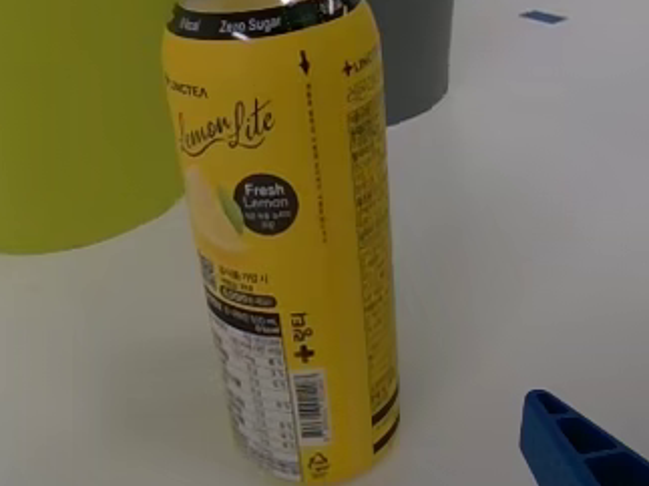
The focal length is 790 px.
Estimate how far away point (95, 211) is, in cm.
43.7
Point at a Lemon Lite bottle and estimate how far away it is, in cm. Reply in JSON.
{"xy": [274, 83], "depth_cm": 20.2}
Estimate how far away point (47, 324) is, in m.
0.38
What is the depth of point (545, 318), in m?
0.34
